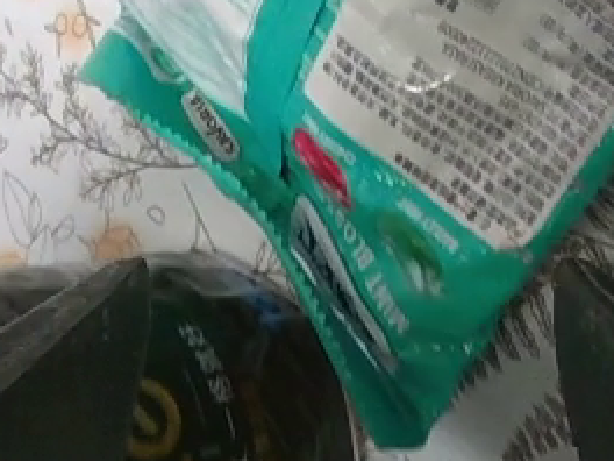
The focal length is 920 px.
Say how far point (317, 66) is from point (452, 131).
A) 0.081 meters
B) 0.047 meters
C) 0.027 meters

C

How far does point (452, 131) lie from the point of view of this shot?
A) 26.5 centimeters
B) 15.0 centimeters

B

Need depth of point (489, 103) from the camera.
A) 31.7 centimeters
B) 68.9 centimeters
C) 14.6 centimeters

C

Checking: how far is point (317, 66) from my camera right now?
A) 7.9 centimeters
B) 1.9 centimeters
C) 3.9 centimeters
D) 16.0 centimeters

D

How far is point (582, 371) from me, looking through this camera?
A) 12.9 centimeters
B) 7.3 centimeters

A

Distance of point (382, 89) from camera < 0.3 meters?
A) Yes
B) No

A

